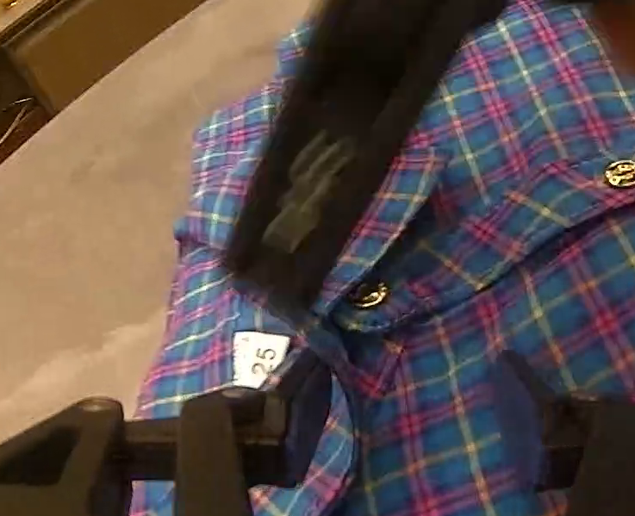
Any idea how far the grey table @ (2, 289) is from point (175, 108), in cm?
16.5cm

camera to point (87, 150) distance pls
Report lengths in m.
0.439m

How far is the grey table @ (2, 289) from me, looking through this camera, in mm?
354mm

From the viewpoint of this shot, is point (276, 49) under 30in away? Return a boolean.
true

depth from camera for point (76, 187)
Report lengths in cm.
40.2cm

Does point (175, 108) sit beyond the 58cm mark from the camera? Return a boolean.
false

